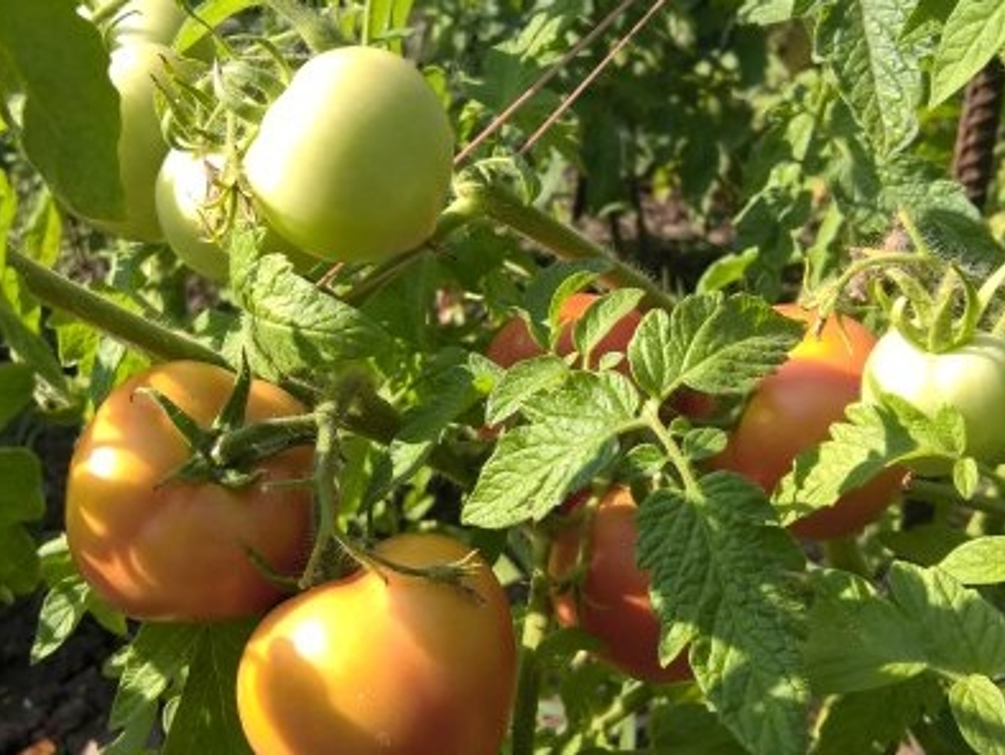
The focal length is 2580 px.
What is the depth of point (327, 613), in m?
0.714
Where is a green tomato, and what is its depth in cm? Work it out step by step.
Position in the image: (353, 156)
Opposite edges: (322, 258), (386, 52)
Apparent size = √((386 - 322)² + (258 - 52)²) = 216 px
Real size ≈ 5.9 cm
Distance from the camera = focal length × real size / apparent size = 2580 × 5.9 / 216 = 70.5 cm
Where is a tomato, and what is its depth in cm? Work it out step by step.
Position in the image: (182, 516)
Opposite edges: (123, 383), (238, 615)
Apparent size = √((238 - 123)² + (615 - 383)²) = 259 px
Real size ≈ 7.4 cm
Distance from the camera = focal length × real size / apparent size = 2580 × 7.4 / 259 = 73.7 cm
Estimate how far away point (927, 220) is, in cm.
91.8
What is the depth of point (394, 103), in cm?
70.0
